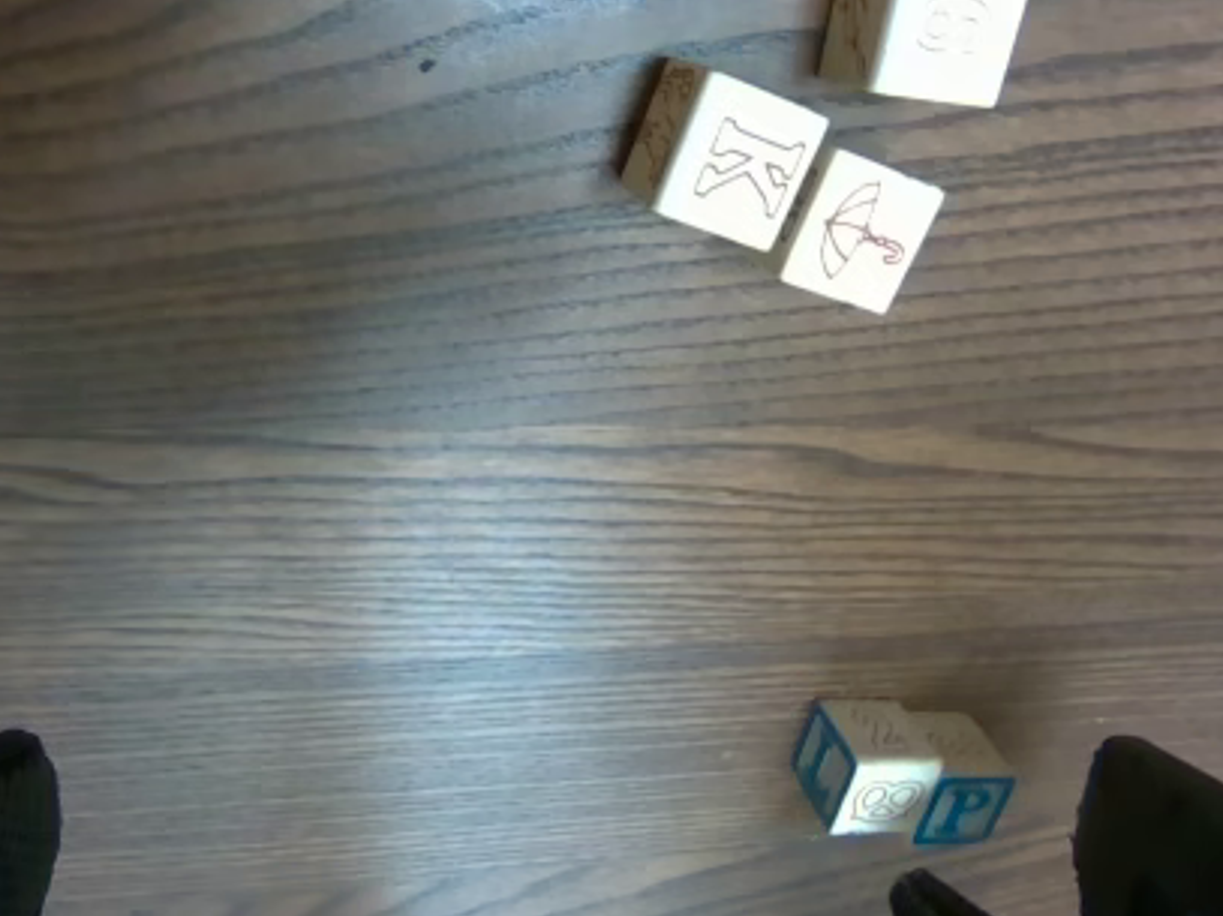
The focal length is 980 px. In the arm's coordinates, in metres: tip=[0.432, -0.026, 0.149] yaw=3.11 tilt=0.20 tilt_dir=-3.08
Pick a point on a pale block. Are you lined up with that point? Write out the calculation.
Pale block: at (719, 160)
Where the gripper would land: (421, 313)
Gap right in the image: about 0.060 m
Gap up in the image: about 0.040 m
Image right, in the arm's axes = (cos(yaw), sin(yaw)) = (cos(3.11), sin(3.11)) = (-1.000, 0.032)
Image up, in the arm's axes = (-sin(yaw), cos(yaw)) = (-0.032, -1.000)
Move = gap right * image right + gap up * image up = 0.060 * (-1.000, 0.032) + 0.040 * (-0.032, -1.000) = (-0.061, -0.038) m
Target = tip + move = (0.432, -0.026) + (-0.061, -0.038) = (0.371, -0.064) m
Distance to move = sqrt((-0.061)^2 + (-0.038)^2) = 0.072 m
Lined up (within 0.02 m)? 0.072 >= 0.02, so no
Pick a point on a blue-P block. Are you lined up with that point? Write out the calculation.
Blue-P block: at (966, 803)
Where the gripper would land: (421, 313)
Gap right in the image: about 0.161 m
Gap up in the image: about -0.159 m
Image right, in the arm's axes = (cos(yaw), sin(yaw)) = (cos(3.11), sin(3.11)) = (-1.000, 0.032)
Image up, in the arm's axes = (-sin(yaw), cos(yaw)) = (-0.032, -1.000)
Move = gap right * image right + gap up * image up = 0.161 * (-1.000, 0.032) + (-0.159) * (-0.032, -1.000) = (-0.156, 0.164) m
Target = tip + move = (0.432, -0.026) + (-0.156, 0.164) = (0.276, 0.138) m
Distance to move = sqrt((-0.156)^2 + 0.164^2) = 0.226 m
Lined up (within 0.02 m)? 0.226 >= 0.02, so no
